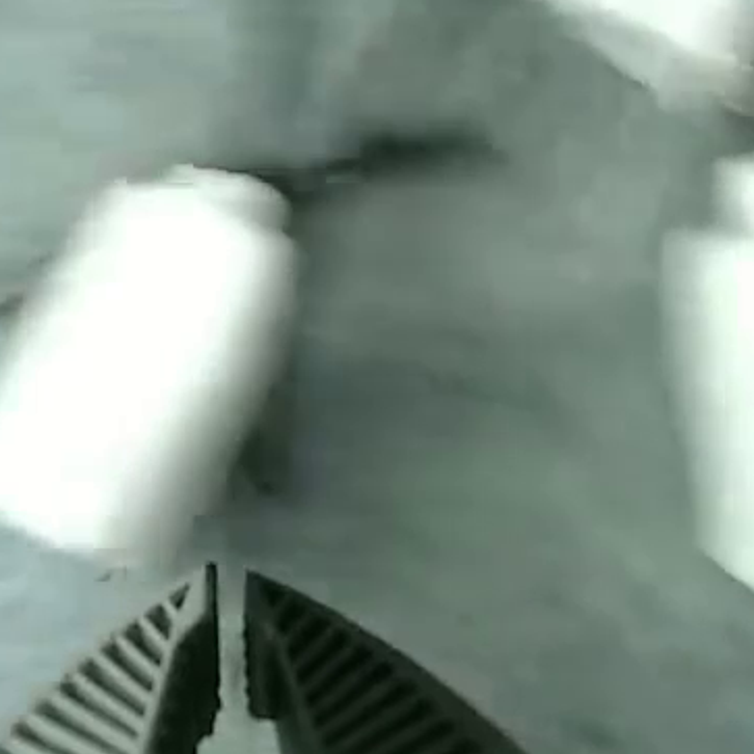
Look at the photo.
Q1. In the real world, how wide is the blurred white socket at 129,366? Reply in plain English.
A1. It measures about 4.0 centimetres.

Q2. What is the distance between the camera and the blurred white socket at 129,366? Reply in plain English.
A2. Approximately 11.8 centimetres.

